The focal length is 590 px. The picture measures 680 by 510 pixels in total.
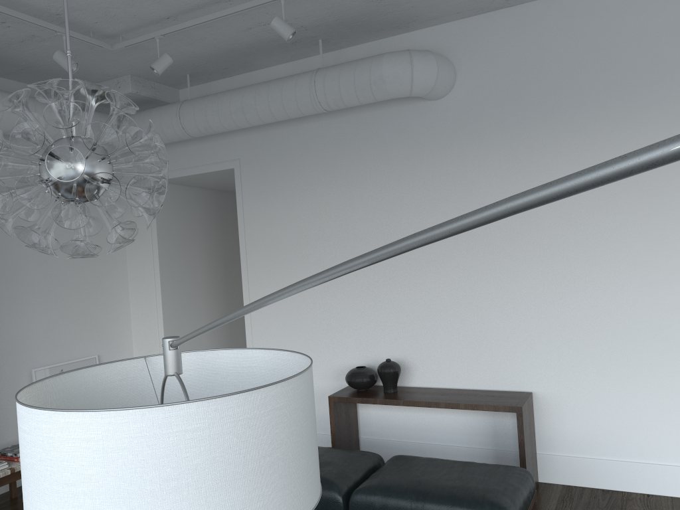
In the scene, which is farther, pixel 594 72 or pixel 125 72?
pixel 125 72

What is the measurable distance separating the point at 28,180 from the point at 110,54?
3.17 meters

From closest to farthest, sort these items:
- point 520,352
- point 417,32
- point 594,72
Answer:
point 594,72 < point 520,352 < point 417,32

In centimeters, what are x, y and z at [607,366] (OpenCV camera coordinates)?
(172, 71, 378)

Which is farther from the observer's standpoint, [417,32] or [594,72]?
[417,32]

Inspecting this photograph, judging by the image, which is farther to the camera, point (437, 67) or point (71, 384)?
point (437, 67)

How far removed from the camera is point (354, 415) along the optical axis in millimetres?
4514

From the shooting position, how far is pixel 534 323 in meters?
3.98

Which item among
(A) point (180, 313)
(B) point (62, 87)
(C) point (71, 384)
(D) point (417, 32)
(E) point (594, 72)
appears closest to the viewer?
(C) point (71, 384)

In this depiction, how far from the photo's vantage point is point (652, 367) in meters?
3.67

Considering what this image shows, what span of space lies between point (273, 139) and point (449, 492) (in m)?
3.14

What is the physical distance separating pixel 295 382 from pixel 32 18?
359 cm

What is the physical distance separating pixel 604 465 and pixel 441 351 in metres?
1.26

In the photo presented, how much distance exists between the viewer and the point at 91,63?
451 cm

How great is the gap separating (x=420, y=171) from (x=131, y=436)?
3.80 m

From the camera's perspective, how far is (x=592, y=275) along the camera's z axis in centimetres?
381

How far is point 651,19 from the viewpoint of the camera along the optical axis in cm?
361

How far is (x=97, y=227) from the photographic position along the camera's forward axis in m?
2.05

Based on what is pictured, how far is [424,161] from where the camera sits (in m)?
4.30

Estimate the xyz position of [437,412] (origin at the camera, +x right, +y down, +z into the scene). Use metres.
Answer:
(0.71, 1.15, 4.32)

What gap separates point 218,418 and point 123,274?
5.29 m

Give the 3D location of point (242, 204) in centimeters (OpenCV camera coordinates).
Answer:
(-84, -44, 506)

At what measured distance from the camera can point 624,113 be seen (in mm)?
3692
